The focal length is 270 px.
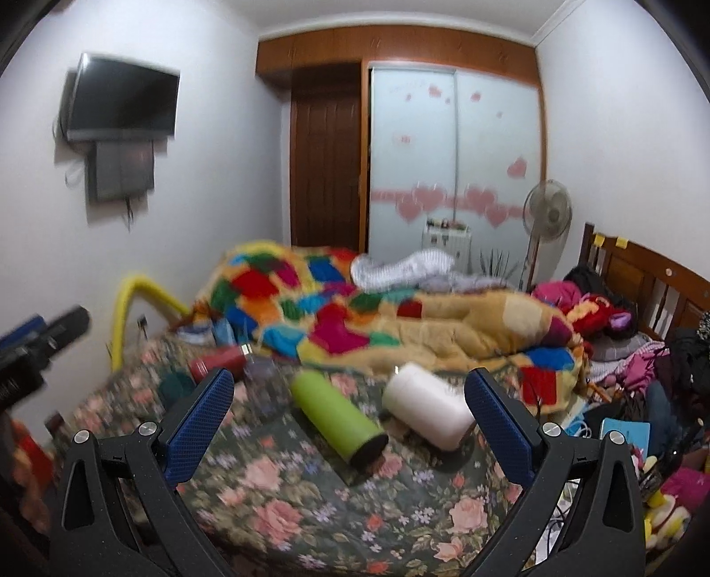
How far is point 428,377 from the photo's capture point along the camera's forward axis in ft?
1.17

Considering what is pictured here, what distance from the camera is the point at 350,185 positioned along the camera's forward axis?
2623 mm

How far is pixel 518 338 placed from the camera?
62.8 cm

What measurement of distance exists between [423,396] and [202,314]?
855 mm

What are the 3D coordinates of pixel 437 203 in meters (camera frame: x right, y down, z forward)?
(0.713, -0.705, 1.989)

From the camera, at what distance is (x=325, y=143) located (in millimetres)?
2516

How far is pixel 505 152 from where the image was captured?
1683 mm

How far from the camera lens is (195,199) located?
153.3 centimetres

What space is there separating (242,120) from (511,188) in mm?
2260

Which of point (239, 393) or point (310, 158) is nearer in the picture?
point (239, 393)

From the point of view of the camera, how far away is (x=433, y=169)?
190.0 centimetres

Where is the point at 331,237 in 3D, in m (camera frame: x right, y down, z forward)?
(-0.158, -0.593, 2.873)

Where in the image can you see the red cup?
[218,362]

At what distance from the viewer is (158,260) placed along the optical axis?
4.237 ft

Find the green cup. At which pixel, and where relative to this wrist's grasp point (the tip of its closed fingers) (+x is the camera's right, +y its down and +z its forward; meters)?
(340, 417), offset (-0.009, 0.122, 0.196)

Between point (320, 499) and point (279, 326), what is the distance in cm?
56.2

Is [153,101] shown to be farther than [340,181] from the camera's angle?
No

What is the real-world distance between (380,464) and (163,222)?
63.25 inches

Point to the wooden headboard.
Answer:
(644, 275)

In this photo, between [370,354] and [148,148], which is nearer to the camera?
[370,354]
